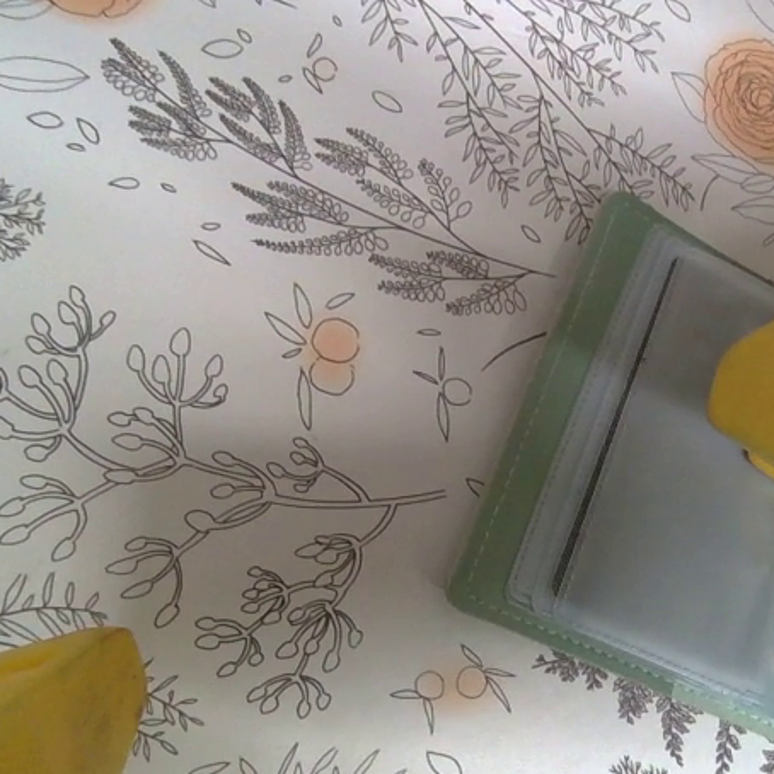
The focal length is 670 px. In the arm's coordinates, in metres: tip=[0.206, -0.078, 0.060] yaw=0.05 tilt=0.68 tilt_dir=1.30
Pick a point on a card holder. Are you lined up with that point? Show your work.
Card holder: pixel (640, 462)
Going straight down, the gripper lands at: (412, 615)
Error right in the picture: about 0.054 m
Error up in the picture: about 0.033 m
Picture right, in the arm's axes = (cos(yaw), sin(yaw)) = (cos(0.05), sin(0.05)) = (0.999, 0.050)
Picture up, in the arm's axes = (-sin(yaw), cos(yaw)) = (-0.050, 0.999)
Move = error right * picture right + error up * picture up = 0.054 * (0.999, 0.050) + 0.033 * (-0.050, 0.999) = (0.052, 0.036) m
Goal = tip + move = (0.206, -0.078) + (0.052, 0.036) = (0.258, -0.042) m
Distance to move = sqrt(0.052^2 + 0.036^2) = 0.063 m
Lined up (within 0.02 m)? 0.063 >= 0.02, so no
